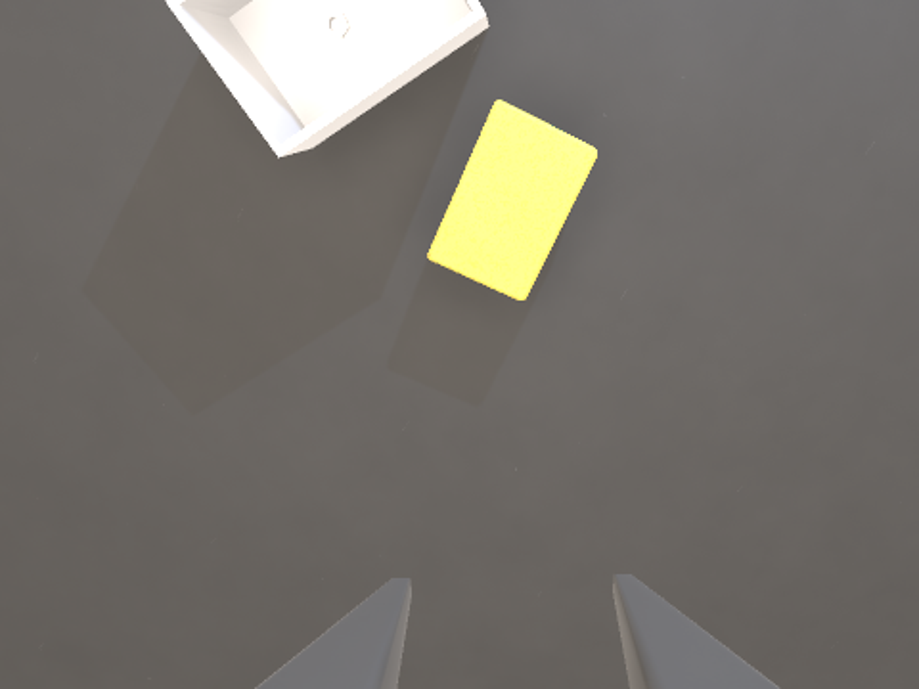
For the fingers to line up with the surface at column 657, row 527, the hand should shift 11.6 cm to the right.
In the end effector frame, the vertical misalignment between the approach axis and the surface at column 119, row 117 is 10.0 cm up.
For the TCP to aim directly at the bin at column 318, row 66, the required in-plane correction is 11.5 cm to the left and 13.0 cm up.
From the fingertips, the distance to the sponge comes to 29.0 cm.
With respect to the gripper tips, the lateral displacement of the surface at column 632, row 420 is 9.1 cm to the right.
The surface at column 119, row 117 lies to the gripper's left.
